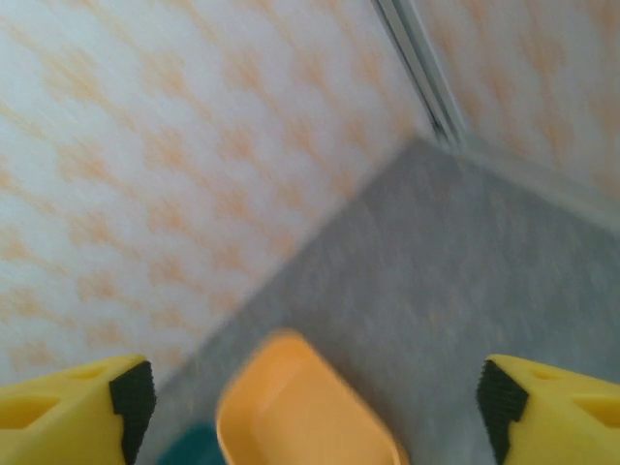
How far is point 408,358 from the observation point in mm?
456

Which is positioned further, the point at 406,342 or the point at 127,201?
the point at 127,201

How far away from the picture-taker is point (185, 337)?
663mm

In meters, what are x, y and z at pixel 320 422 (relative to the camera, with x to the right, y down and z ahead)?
(0.008, 0.240, 0.466)

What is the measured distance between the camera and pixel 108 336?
59.0cm

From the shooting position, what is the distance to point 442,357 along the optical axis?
435 millimetres

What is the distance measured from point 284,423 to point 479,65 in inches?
20.51

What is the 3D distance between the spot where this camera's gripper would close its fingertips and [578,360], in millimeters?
386

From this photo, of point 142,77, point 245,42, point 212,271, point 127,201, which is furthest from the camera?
point 212,271

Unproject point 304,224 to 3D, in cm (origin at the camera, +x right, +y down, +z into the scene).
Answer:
(-1.6, -0.9, 65.6)

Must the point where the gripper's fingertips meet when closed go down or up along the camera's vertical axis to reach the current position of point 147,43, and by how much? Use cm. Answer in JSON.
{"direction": "up", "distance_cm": 24.3}

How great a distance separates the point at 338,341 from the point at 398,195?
0.244m

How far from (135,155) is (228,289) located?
276mm

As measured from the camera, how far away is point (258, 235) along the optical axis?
623 millimetres

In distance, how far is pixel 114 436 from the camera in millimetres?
76

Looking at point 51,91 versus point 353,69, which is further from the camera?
point 353,69

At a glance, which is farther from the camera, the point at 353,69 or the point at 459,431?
the point at 353,69

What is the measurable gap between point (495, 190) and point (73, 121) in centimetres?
52.9

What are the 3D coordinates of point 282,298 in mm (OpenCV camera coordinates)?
(-51, 113, 615)

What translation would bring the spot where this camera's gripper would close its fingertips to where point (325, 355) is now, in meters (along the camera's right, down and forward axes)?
(0.015, 0.138, 0.427)

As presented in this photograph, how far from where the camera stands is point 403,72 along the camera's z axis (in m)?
0.588

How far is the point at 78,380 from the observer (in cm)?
7.5

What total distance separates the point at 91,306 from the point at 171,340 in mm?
151

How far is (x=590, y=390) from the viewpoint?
7.0 cm

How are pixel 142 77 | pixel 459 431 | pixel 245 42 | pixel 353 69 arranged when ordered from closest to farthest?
pixel 459 431, pixel 142 77, pixel 245 42, pixel 353 69

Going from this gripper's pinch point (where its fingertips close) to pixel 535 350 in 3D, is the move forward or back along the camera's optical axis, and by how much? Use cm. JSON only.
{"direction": "forward", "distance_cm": 29.6}

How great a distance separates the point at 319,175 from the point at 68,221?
0.358m
